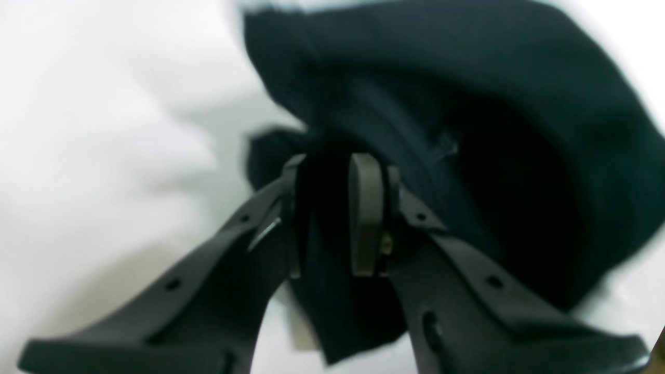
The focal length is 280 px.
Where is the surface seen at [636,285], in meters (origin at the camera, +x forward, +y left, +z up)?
(0.211, -0.228, -0.073)

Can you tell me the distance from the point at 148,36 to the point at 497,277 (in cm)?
19.5

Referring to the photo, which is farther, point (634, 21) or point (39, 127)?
point (634, 21)

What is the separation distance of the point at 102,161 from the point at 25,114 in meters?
0.042

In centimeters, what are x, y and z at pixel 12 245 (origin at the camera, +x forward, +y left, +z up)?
(12.6, 15.0, -2.6)

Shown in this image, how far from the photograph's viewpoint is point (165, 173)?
5.64 inches

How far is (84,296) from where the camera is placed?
0.421 feet

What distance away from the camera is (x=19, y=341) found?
0.389ft

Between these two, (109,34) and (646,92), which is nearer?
(109,34)

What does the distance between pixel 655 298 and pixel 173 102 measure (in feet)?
1.198

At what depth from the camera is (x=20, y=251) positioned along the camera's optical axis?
0.126 m

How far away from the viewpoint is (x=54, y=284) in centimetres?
12.7

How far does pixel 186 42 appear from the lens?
0.156 meters

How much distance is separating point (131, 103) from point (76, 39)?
4.4 centimetres

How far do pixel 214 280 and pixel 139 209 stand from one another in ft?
0.345

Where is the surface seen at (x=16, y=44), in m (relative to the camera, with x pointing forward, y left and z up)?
(0.138, 0.163, 0.074)

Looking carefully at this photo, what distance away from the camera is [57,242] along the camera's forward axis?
13.0 cm

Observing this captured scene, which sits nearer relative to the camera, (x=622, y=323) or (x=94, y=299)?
(x=94, y=299)

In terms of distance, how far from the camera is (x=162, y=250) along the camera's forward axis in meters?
0.137

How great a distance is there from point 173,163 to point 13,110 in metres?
0.078

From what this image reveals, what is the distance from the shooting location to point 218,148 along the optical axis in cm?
15.0
